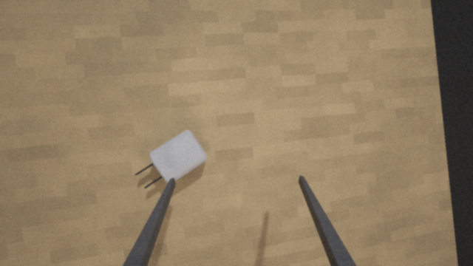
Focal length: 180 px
[request] How far are the fingers' ends from the charger at 177,157? (in cm)
[reply] 4.9 cm.
[request] Is the surface at 285,199 still farther away than 4.4 cm along the line the tool tip is pointing?
[reply] No.
[request] Is the surface at 285,199 left or right of the gripper, and by how much? (in cm)
[reply] Right 4.8 cm.
[request] Find the left/right offset of the surface at 72,85 relative to the tips of the gripper. (in cm)
[reply] Left 13.7 cm.
